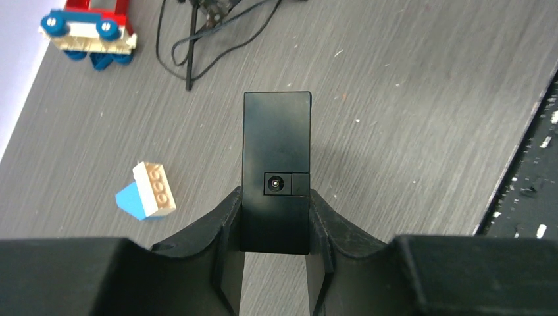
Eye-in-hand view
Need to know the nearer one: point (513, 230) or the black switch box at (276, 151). black switch box at (276, 151)
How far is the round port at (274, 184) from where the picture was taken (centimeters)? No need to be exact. 11
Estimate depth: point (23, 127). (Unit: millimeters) 507
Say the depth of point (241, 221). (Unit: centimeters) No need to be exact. 11
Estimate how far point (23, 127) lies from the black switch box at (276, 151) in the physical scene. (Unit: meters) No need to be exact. 0.61
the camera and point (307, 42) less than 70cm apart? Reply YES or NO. YES.
